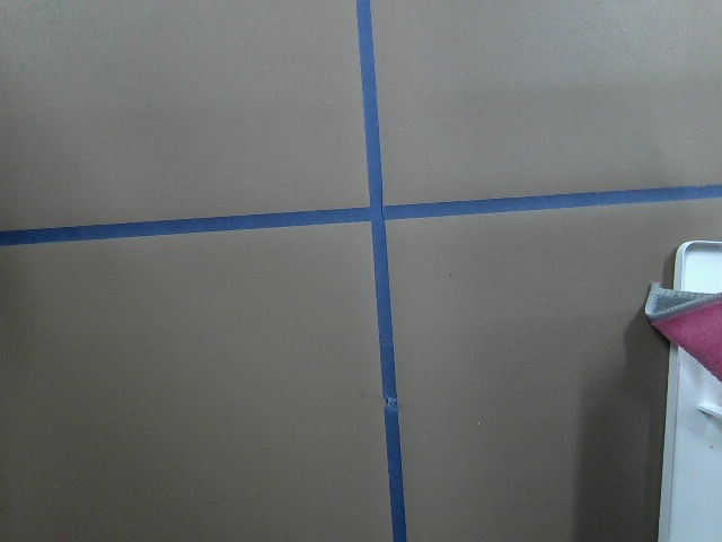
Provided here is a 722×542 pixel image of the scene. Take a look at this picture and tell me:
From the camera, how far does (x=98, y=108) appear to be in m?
0.36

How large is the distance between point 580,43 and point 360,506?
0.36m

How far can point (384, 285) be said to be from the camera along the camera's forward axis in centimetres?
37.1

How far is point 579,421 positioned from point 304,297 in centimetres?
21.8

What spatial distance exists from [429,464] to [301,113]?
264 mm

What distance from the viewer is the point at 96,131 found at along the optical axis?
0.36 meters

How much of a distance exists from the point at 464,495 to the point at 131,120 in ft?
1.16

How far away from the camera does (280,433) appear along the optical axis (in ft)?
1.22

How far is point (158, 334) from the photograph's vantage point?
0.37 metres

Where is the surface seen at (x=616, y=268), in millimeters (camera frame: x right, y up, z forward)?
(184, 4, 378)

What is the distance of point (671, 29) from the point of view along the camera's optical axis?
374 mm

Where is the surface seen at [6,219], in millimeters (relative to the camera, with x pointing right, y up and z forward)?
(-244, 37, 359)

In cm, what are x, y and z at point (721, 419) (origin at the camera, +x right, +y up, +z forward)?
(26.5, -10.7, 38.4)

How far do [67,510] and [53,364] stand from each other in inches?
4.10

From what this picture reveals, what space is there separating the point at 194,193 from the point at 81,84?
106 millimetres

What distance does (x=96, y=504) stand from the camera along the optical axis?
1.205ft

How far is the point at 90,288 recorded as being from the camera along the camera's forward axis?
0.36 m

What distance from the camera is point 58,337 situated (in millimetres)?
363
